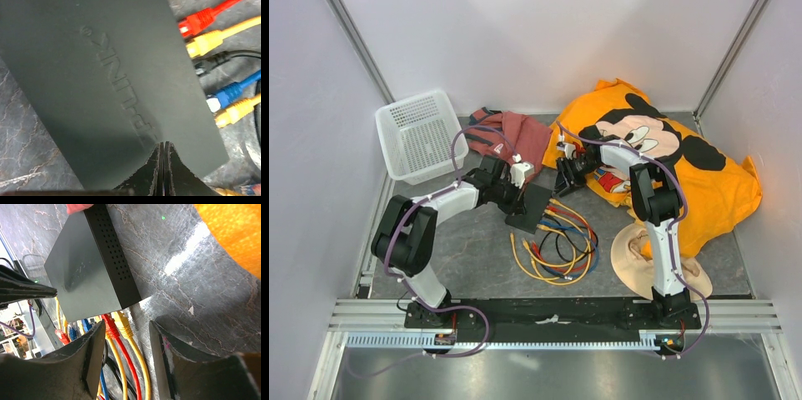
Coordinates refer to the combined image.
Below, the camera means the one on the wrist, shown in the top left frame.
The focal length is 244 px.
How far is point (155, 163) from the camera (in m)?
0.110
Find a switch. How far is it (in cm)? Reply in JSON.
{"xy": [57, 92], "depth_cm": 13.5}
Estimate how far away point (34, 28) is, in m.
0.126
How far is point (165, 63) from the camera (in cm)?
15.5
